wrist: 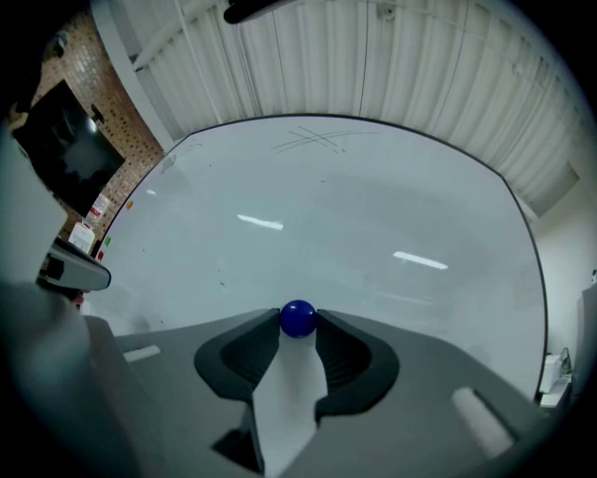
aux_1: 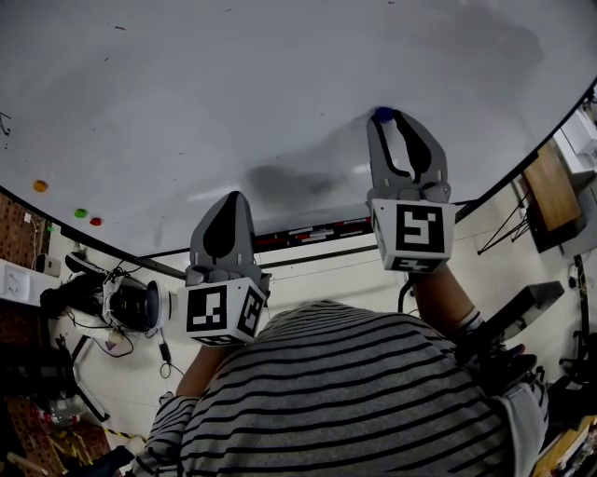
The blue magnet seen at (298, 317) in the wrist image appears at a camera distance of 10.3 cm.
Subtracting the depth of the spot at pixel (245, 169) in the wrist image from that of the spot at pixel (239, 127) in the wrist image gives 12.7 cm.
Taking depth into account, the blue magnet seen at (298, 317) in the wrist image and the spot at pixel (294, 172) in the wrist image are 18.3 cm apart.
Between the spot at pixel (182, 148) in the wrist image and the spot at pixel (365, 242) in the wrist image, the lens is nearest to the spot at pixel (365, 242) in the wrist image.
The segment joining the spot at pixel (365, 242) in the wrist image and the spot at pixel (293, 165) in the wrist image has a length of 15.6 cm.
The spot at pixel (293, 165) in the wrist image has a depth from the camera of 20.3 cm.
